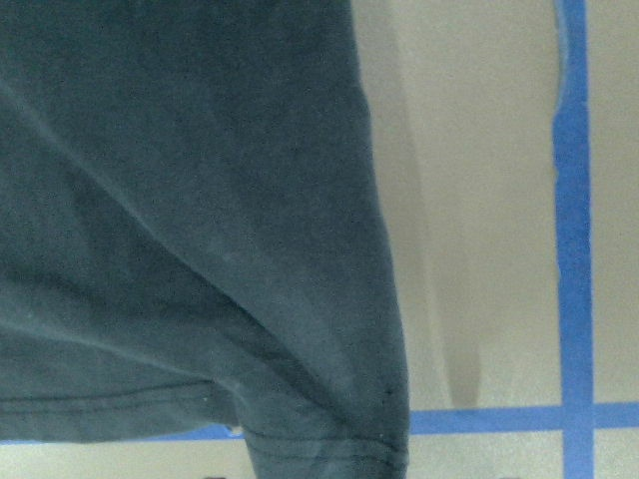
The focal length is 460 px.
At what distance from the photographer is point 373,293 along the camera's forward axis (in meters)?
0.142

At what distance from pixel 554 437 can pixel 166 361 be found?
135 millimetres

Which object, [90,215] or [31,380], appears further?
[31,380]

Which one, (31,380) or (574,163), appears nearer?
(574,163)

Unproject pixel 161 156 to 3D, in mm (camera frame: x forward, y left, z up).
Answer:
(143, 49, 25)

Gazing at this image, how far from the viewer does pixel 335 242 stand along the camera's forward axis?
0.141 meters

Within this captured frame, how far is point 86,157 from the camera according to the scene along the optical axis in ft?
0.483

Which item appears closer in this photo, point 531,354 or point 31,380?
point 531,354

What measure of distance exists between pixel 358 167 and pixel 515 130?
0.152ft

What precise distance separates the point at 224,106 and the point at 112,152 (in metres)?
0.039

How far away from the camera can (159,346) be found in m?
0.154

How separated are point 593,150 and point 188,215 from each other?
0.399ft

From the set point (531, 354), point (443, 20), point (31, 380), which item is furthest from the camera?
point (31, 380)

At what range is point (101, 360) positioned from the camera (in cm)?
17.0

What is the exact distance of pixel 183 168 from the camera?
0.142m

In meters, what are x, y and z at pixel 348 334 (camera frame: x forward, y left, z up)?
(0.142, -0.009, -0.030)

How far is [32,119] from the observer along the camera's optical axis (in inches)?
5.87

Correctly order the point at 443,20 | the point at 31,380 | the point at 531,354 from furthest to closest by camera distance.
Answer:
the point at 31,380
the point at 531,354
the point at 443,20

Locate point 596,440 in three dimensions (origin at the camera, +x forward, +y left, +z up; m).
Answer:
(0.155, -0.093, -0.069)

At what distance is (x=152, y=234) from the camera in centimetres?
15.0

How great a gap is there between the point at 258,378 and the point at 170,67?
0.100 m

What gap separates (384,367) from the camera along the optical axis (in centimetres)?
14.4

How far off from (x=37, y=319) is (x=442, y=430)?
14.9 cm
